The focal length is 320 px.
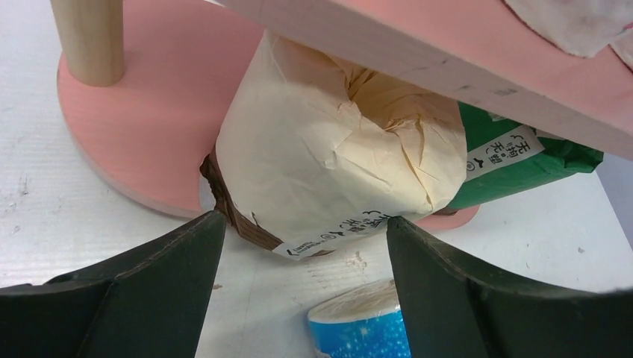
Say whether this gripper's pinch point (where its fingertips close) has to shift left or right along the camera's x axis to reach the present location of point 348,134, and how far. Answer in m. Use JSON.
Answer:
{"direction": "right", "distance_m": 0.018}

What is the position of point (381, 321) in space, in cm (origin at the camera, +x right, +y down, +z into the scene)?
(3.5, 7.2, 16.7)

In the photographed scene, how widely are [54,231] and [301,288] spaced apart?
0.539 feet

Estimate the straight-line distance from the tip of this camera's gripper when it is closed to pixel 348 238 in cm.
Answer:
2.5

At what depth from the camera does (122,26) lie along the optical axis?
0.569 ft

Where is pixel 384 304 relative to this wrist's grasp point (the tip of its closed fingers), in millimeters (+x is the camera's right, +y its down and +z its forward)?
(43, 48, 22)

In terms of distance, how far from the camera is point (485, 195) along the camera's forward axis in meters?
0.250

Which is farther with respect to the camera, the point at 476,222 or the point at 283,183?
the point at 476,222

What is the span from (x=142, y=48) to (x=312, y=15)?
0.655 ft

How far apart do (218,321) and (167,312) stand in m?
0.132

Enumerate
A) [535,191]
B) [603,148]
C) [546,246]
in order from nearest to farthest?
[603,148], [546,246], [535,191]

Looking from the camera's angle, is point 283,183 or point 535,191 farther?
point 535,191

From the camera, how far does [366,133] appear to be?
0.124 metres

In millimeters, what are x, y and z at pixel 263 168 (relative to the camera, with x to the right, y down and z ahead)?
(-23, -7, 144)

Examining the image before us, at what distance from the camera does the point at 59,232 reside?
18.9 centimetres

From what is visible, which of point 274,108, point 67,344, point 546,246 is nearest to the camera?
point 67,344

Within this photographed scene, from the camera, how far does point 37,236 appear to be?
18.4 centimetres

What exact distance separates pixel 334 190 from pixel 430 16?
6.7 cm

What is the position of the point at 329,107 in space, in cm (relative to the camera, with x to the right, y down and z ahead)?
(0.5, -2.7, 11.7)

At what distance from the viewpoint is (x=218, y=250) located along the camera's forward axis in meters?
0.144

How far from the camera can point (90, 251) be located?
0.632ft

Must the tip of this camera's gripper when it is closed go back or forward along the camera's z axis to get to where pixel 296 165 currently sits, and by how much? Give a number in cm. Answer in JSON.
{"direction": "back", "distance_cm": 2.0}

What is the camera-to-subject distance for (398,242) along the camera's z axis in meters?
0.125

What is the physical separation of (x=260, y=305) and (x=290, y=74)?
0.568 feet

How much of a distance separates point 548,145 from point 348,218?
14.8 centimetres

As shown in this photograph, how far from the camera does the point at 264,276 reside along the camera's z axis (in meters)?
0.239

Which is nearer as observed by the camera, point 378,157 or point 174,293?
point 174,293
